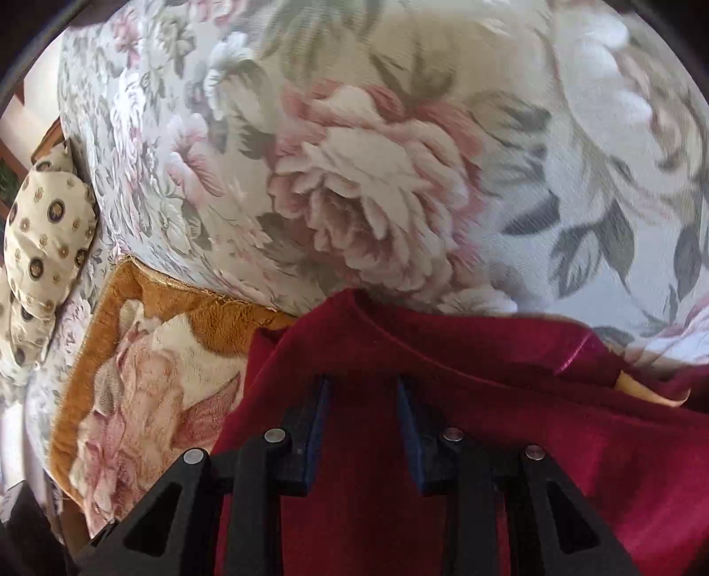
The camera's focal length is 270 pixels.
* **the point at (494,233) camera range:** 3 inches
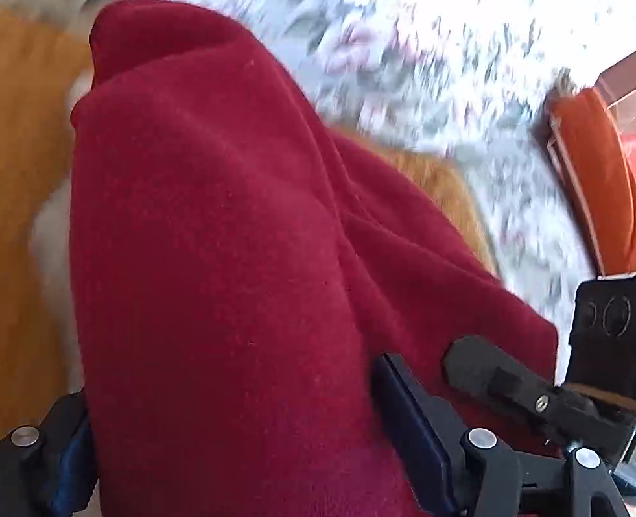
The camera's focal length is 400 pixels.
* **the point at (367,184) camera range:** 7 inches
